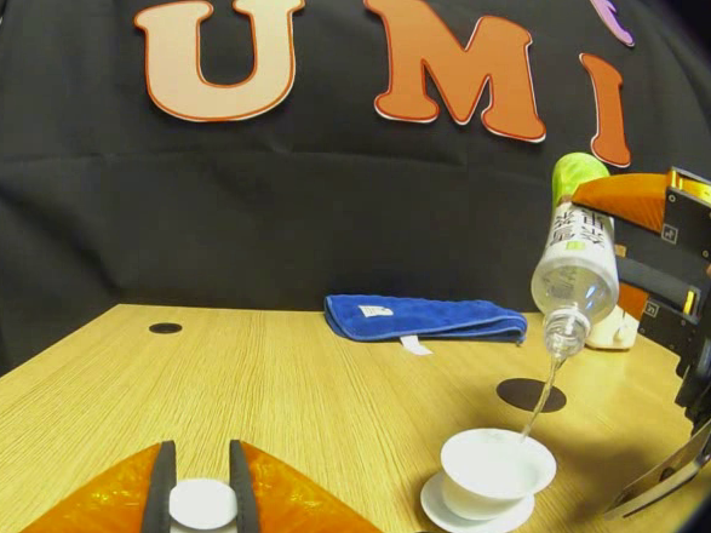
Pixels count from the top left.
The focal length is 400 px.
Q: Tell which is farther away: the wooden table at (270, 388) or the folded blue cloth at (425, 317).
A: The folded blue cloth is more distant.
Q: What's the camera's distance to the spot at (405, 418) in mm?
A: I'd say 386 millimetres.
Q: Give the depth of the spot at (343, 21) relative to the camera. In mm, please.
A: Depth: 598 millimetres.
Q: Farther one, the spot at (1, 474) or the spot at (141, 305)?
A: Looks like the spot at (141, 305).
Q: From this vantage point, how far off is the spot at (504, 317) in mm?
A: Its depth is about 656 millimetres.
